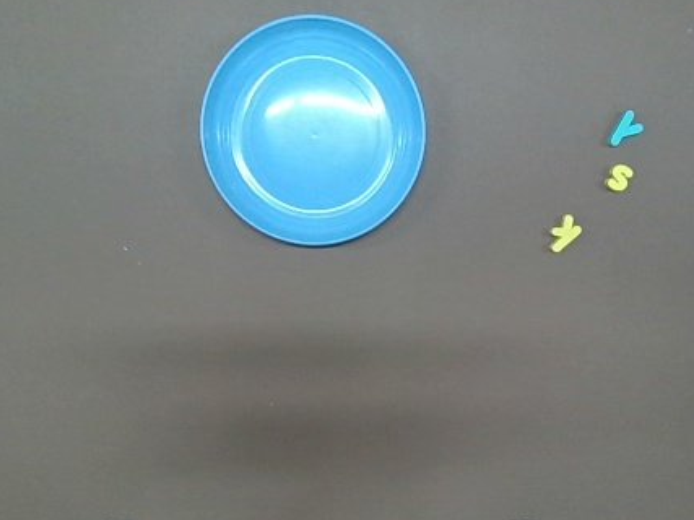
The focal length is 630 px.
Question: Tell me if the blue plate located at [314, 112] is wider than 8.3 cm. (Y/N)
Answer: Y

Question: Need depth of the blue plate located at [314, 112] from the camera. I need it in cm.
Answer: Around 57.0 cm.

